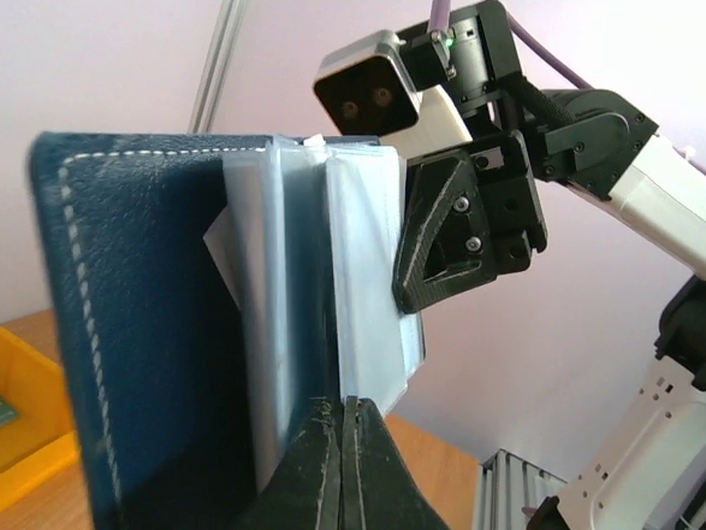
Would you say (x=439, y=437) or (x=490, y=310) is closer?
(x=490, y=310)

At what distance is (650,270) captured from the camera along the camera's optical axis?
70.7 centimetres

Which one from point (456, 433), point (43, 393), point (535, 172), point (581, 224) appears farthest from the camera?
point (456, 433)

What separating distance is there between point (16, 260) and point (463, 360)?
2.296ft

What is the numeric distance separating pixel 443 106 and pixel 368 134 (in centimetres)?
4.0

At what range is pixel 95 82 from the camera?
0.626m

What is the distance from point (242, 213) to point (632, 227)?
1.140 feet

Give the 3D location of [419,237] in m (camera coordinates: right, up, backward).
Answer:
(0.028, 0.011, -0.199)

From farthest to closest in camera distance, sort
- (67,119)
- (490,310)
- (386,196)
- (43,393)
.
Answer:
(490,310), (67,119), (43,393), (386,196)

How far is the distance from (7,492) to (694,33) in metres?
0.934

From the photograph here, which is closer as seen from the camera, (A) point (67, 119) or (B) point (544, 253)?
(A) point (67, 119)

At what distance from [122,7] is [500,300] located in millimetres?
701

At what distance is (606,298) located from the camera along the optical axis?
2.399ft

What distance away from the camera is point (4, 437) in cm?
49.1

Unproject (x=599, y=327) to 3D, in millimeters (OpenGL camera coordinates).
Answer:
(385, -97, -744)

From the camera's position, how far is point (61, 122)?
1.990 ft

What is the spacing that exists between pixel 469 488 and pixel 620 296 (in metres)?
0.368

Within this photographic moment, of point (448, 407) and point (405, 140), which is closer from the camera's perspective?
point (405, 140)

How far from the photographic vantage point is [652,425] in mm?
427

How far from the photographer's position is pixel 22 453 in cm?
48.4

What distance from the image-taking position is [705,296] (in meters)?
0.422

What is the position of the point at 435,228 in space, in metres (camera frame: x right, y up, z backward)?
(0.036, 0.016, -0.208)

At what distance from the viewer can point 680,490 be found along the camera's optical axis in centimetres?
74.1
